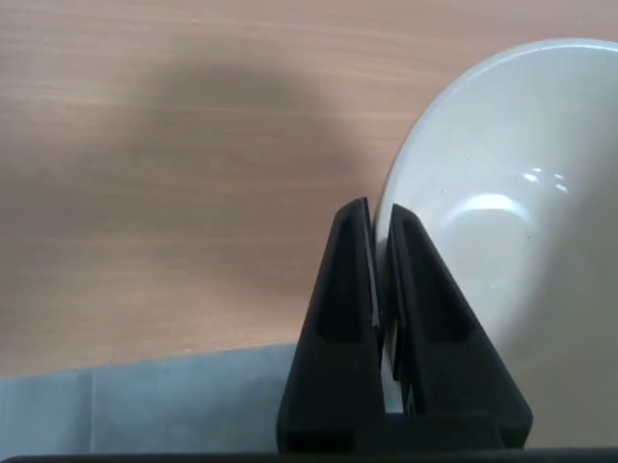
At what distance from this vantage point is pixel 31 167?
0.220 metres

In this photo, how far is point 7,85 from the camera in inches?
9.09

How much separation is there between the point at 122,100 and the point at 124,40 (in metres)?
0.040

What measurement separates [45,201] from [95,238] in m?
0.030

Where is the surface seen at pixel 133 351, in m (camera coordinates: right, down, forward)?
(-0.082, 0.056, 0.203)

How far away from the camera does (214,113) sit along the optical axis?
252 millimetres

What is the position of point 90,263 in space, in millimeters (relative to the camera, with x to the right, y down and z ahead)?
(-104, 15, 212)

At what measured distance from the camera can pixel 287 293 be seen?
227 millimetres

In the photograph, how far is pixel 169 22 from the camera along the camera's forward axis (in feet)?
0.867

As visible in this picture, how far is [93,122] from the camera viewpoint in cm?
23.4

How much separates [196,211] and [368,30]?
18.1 centimetres

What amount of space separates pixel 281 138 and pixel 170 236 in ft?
0.283

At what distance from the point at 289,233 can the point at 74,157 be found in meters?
0.116

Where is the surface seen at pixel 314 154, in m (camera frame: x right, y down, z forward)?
(0.004, -0.046, 0.258)

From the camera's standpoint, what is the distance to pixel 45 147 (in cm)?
22.5

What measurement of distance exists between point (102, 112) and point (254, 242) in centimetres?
10.7

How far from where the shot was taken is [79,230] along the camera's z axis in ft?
0.707

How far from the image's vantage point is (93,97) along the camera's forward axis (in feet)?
0.783
